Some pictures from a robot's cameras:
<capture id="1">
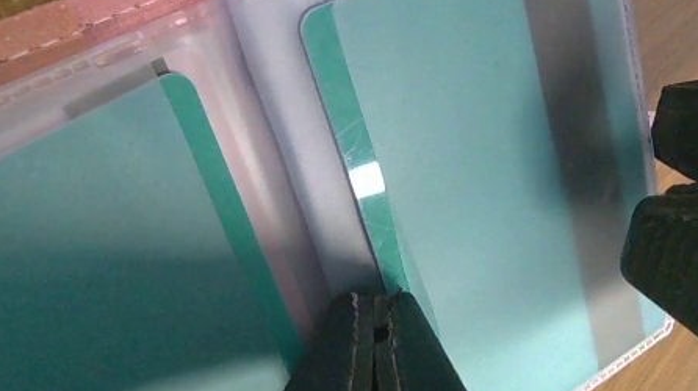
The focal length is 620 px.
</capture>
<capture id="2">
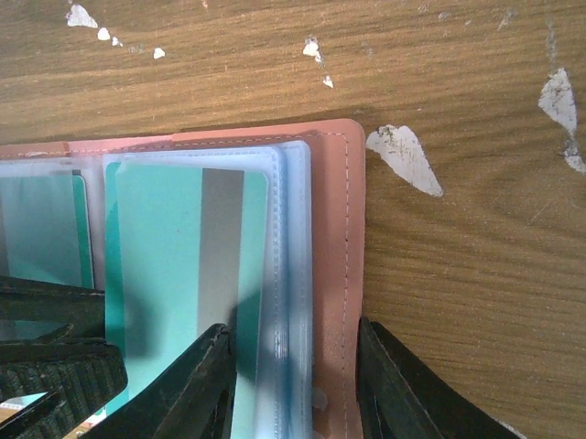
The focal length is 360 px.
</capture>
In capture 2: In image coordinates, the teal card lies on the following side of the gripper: left.
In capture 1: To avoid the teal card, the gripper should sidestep right.
